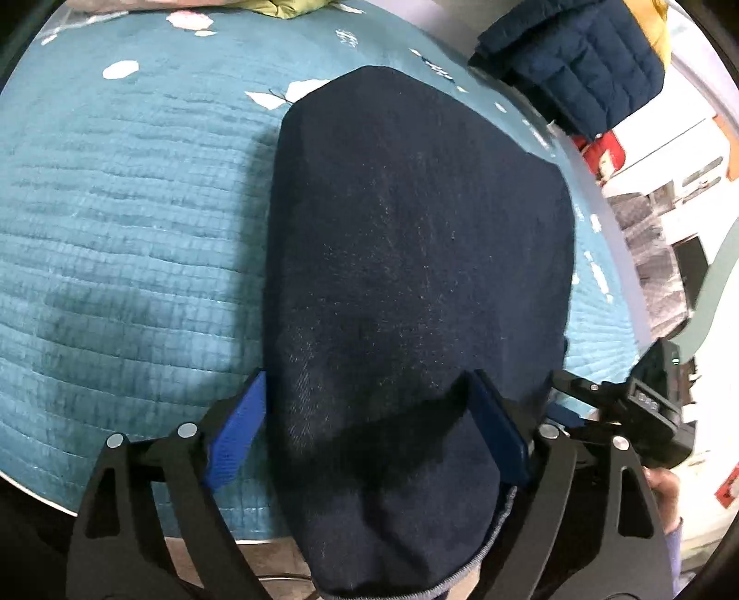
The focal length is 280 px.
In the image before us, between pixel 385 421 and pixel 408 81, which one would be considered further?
pixel 408 81

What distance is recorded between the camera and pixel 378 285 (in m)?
0.12

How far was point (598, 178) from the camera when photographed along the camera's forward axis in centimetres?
106.4

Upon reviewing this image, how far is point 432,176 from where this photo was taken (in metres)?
0.14

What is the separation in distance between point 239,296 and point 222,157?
101 mm

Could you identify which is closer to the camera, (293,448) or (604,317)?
(293,448)

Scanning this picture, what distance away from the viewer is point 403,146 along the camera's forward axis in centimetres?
13.2

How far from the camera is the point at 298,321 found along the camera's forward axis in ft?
0.36

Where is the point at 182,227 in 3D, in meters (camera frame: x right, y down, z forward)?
(-0.105, -0.040, 0.131)

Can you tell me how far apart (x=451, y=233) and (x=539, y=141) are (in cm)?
92.8

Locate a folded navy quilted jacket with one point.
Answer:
(578,60)

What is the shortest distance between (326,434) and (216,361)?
0.06 metres

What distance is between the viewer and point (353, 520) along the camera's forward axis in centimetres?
10.2

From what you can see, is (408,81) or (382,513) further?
(408,81)

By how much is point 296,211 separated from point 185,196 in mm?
84

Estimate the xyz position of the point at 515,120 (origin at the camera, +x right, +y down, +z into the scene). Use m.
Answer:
(0.438, -0.538, 0.649)

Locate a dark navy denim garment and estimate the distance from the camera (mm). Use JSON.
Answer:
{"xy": [416, 259], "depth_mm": 124}

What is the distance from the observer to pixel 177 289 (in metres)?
0.12

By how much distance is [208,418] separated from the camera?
2.87 inches
